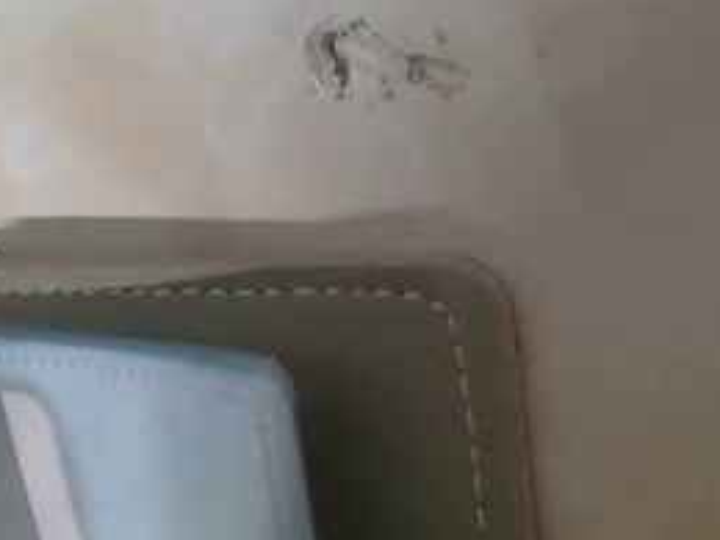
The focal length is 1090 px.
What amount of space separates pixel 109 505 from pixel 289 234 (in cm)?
3.0

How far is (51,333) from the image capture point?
0.11m

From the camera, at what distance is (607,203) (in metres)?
0.08

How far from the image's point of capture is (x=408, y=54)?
8.6cm

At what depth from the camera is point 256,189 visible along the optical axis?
9.8 centimetres

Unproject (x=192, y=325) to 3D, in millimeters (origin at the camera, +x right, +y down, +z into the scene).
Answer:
(-15, 5, 101)

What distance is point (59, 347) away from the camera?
0.328ft

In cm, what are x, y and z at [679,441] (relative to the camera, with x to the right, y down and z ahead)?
(2.5, 1.3, 8.3)

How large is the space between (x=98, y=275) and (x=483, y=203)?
0.146 ft

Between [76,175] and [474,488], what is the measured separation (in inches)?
2.00

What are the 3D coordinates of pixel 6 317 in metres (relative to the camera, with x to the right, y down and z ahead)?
(-0.037, 0.005, 0.115)

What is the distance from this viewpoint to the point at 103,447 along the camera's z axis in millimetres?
99

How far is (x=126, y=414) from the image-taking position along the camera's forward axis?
9.6 cm

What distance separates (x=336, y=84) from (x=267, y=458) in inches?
1.23

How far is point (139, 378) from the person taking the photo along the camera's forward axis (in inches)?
3.71

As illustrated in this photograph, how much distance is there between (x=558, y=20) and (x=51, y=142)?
55mm

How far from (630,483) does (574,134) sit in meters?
0.03

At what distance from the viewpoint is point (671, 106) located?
0.08 metres
